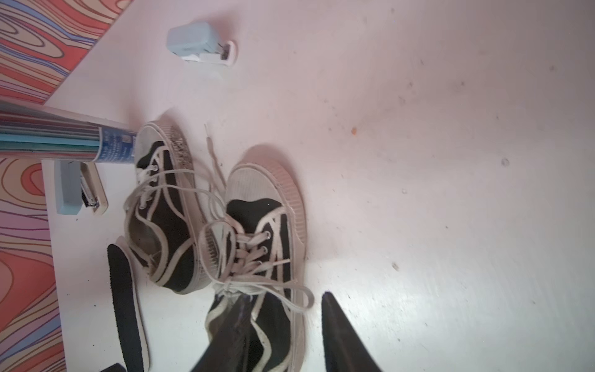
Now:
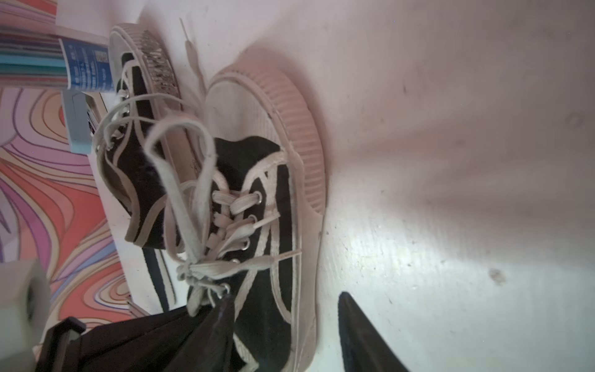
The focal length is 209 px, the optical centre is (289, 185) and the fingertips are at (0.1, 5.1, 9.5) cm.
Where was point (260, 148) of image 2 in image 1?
[269, 205]
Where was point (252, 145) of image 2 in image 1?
[264, 203]
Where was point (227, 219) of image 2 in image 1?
[244, 252]
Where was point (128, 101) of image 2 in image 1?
[158, 174]
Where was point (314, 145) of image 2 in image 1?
[299, 202]
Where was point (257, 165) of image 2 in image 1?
[267, 215]
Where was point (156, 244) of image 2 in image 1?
[174, 282]
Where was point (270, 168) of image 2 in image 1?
[276, 216]
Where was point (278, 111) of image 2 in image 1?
[280, 185]
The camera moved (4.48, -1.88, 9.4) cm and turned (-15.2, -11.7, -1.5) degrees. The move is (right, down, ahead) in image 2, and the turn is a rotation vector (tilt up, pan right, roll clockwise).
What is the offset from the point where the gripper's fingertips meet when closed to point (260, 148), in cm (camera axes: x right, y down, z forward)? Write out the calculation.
Match in image 1: (269, 205)
Lens distortion: small
With the camera's turn undone = (269, 205) rotated by (15.2, 11.7, 1.5) degrees = (312, 149)
Shift in x = 312 − 260 = 52 px
Pixels from centre = 312 − 289 = 23 px
Depth = (focal length × move right − pixels from centre × move ahead) / shift = (209 × 4.48 − 23 × 9.4) / 52 = (936.32 − 216.2) / 52 = 720.12 / 52 = 13.8 cm
Right of the camera = (x − centre x) × depth / focal length = (260 − 289) × 13.8 / 209 = -1.9 cm
Down from the camera = (y − centre y) × depth / focal length = (148 − 185) × 13.8 / 209 = -2.4 cm
Offset = (right, down, depth) − fingertips = (-1.9, -2.4, 13.8) − (0.1, 5.1, 9.5) = (-2.0, -7.5, 4.3) cm
Between the fingers? no
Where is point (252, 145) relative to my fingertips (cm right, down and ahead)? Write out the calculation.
Match in image 1: (264, 203)
Lens distortion: small
With the camera's turn undone = (264, 203) rotated by (15.2, 11.7, 1.5) degrees = (307, 147)
Shift in x = 307 − 252 = 55 px
Pixels from centre = 307 − 289 = 18 px
Depth = (focal length × move right − pixels from centre × move ahead) / shift = (209 × 4.48 − 18 × 9.4) / 55 = (936.32 − 169.2) / 55 = 767.12 / 55 = 13.9 cm
Right of the camera ≈ -2.4 cm
Down from the camera ≈ -2.5 cm
Offset = (right, down, depth) − fingertips = (-2.4, -2.5, 13.9) − (0.1, 5.1, 9.5) = (-2.5, -7.6, 4.4) cm
Between the fingers? no
